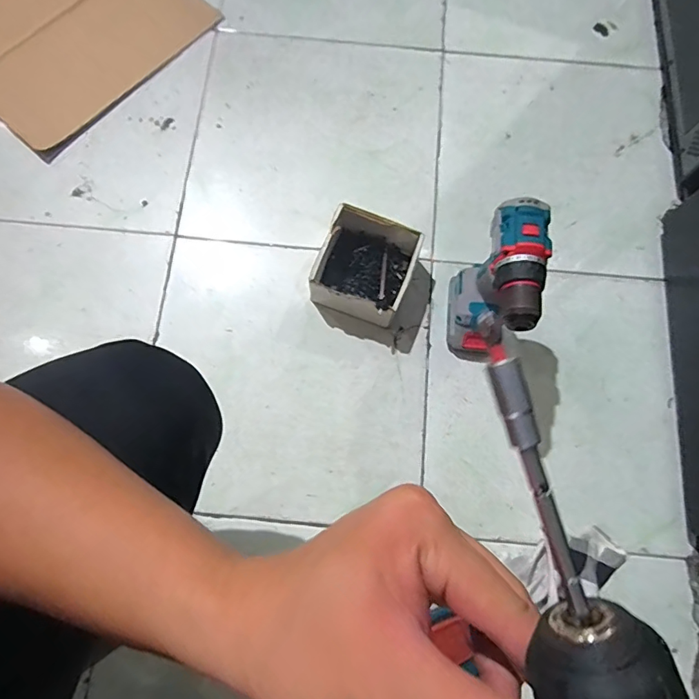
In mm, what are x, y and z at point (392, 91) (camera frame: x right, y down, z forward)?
(74, -444, 826)

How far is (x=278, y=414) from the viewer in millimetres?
678

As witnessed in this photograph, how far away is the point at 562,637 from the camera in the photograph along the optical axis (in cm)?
13.2

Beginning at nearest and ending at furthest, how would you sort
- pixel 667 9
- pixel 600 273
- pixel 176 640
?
1. pixel 176 640
2. pixel 600 273
3. pixel 667 9

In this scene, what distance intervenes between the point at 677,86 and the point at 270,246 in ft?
2.308

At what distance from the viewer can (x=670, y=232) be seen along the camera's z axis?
28.20 inches

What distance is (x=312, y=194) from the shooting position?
759 mm

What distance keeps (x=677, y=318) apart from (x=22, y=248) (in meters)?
0.985

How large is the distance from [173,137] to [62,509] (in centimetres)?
74.6

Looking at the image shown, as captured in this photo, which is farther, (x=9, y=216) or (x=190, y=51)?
(x=190, y=51)

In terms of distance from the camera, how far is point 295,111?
2.631 ft

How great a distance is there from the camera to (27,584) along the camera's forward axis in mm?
195

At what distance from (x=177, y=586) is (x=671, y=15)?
1101mm

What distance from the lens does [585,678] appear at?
0.122 meters

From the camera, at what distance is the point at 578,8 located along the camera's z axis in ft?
2.830

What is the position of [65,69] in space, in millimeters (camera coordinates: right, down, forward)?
(-519, -512, 877)

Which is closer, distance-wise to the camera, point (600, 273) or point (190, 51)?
point (600, 273)

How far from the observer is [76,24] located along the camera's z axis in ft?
2.828

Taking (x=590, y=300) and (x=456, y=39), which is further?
(x=456, y=39)

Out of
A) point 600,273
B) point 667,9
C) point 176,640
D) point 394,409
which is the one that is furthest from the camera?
point 667,9

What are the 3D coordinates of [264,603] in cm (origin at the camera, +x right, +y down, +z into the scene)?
(-2.9, 8.7, 16.5)

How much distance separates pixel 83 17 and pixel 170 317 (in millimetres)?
611

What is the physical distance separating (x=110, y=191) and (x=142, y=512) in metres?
0.710
